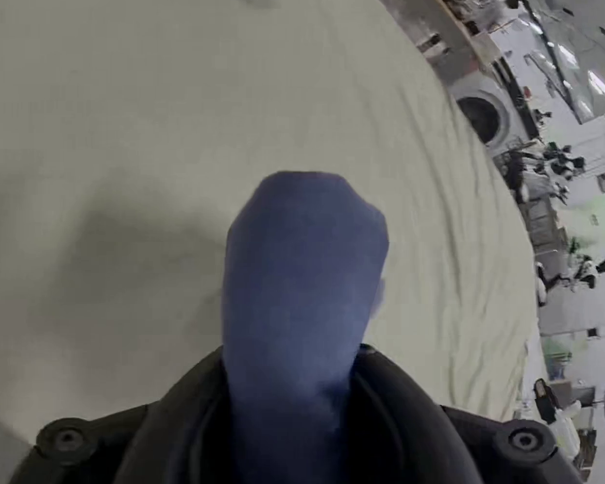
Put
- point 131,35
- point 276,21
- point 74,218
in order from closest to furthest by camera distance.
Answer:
point 74,218
point 131,35
point 276,21

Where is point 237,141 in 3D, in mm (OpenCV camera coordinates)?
(-57, -87, 224)

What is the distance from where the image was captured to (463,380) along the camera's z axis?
448 millimetres

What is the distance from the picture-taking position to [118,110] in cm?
16.2

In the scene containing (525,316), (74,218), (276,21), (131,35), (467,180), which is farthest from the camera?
(525,316)

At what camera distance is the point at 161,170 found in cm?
17.9

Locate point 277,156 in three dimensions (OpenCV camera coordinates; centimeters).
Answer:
(-2.3, -7.9, 24.8)

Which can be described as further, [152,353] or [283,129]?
[283,129]

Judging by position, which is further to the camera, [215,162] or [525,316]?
[525,316]

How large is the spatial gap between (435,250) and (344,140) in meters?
0.24

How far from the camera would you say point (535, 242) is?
449.1 centimetres

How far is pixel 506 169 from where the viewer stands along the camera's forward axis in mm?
3704

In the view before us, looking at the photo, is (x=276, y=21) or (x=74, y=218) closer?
(x=74, y=218)

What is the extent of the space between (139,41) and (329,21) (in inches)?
13.53

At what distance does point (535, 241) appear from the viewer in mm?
4487

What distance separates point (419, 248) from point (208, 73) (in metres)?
0.35

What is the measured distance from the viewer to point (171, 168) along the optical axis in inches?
7.25

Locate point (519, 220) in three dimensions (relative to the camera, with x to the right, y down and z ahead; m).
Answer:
(1.068, -0.076, 1.095)

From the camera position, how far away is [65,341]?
12.0cm

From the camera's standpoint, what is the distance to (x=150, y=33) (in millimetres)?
179

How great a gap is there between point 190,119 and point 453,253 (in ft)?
1.58

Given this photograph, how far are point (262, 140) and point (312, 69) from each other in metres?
0.15

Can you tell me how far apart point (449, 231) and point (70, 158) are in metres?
0.56
